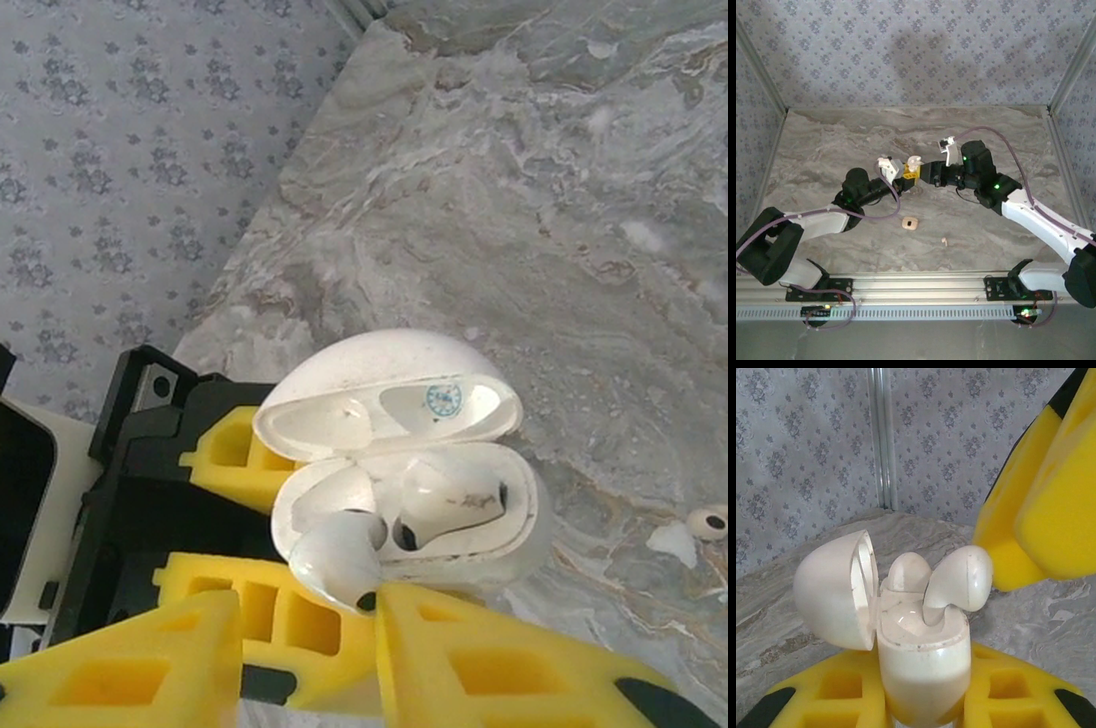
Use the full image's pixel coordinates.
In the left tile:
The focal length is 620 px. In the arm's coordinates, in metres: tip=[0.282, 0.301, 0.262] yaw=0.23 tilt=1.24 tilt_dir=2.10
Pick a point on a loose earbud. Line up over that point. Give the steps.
Loose earbud: pixel (720, 521)
Where the gripper would land: (321, 620)
Gap right in the picture ≈ 0.036 m
Gap up in the picture ≈ 0.085 m
Picture right, in the arm's axes = (cos(yaw), sin(yaw)) = (cos(0.23), sin(0.23)) = (0.974, 0.228)
Picture up, in the arm's axes = (-sin(yaw), cos(yaw)) = (-0.228, 0.974)
Move = gap right * picture right + gap up * picture up = 0.036 * (0.974, 0.228) + 0.085 * (-0.228, 0.974) = (0.016, 0.091) m
Target = tip + move = (0.282, 0.301) + (0.016, 0.091) = (0.298, 0.392) m
Length of the move = sqrt(0.016^2 + 0.091^2) = 0.092 m
Lined up before the move (within 0.02 m)? 0.092 >= 0.02, so no
